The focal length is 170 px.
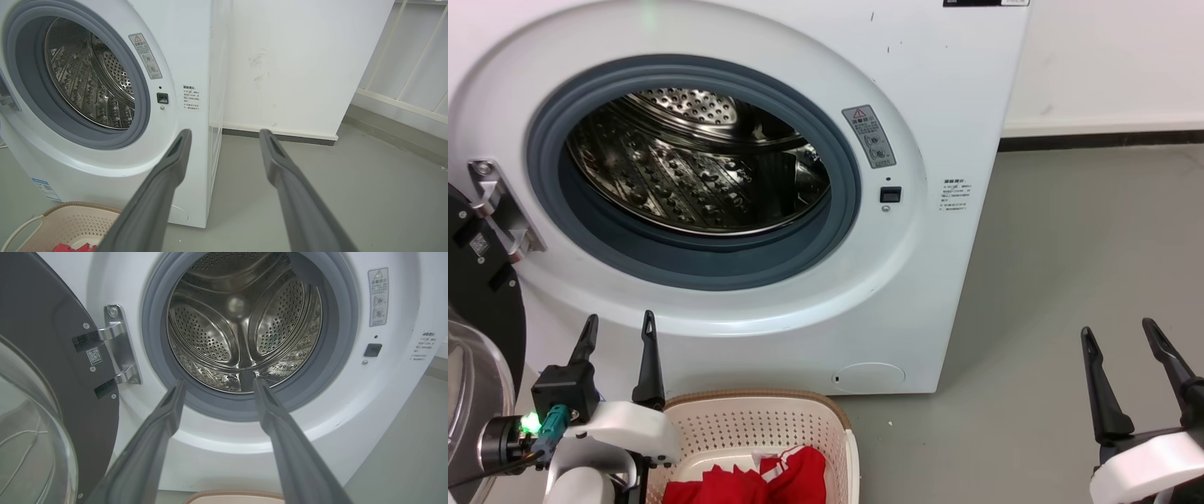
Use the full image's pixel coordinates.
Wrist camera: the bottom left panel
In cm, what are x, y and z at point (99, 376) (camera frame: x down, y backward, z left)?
(0.6, -24.8, 18.2)

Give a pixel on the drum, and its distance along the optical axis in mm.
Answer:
(241, 325), 690 mm

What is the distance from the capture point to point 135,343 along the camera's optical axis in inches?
11.60

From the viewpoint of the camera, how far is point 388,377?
284 millimetres

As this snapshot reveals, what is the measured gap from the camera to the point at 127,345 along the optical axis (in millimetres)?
290

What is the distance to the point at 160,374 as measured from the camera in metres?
0.322

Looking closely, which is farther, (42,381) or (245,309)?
(245,309)

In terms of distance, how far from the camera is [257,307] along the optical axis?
25.95 inches

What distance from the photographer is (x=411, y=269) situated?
20.8 centimetres

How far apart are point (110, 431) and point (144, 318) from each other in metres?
0.193

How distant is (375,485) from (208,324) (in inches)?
32.02

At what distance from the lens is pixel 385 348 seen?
27.5 centimetres

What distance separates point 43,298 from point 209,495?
1.511 feet

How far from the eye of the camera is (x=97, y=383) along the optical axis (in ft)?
0.810

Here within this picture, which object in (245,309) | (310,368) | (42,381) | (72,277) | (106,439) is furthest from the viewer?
(245,309)

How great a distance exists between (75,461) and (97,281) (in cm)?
23.1

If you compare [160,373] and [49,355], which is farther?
[160,373]

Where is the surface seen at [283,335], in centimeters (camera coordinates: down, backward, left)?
(-15.6, -71.7, -24.7)
